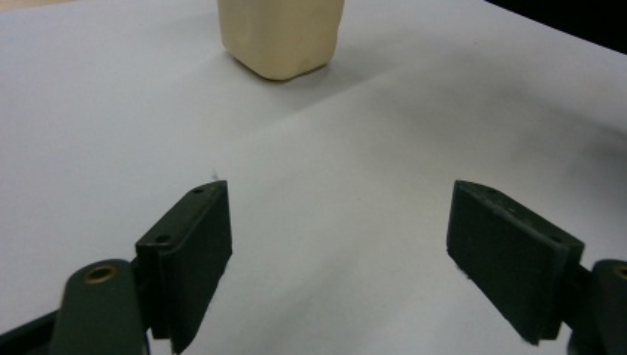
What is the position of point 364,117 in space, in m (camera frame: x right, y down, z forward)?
(0.041, -0.049, 0.260)

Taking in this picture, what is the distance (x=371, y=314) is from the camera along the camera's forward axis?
155 mm

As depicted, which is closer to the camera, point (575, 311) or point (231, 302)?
point (575, 311)

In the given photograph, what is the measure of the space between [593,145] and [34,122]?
0.431 meters

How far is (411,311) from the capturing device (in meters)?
0.158

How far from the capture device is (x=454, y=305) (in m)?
0.163

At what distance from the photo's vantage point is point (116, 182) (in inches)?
7.40

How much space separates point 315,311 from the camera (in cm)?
15.3

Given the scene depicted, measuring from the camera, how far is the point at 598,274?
63 mm

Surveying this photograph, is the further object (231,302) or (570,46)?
(570,46)

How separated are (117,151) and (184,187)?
5.4 centimetres

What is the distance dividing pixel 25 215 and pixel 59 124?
0.075m

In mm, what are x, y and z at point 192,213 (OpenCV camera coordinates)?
(-29, 9, 78)

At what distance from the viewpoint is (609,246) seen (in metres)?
0.201

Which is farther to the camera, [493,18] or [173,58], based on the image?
[493,18]

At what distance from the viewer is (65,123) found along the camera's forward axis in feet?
0.706

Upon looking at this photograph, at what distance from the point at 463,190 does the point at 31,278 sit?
186 mm
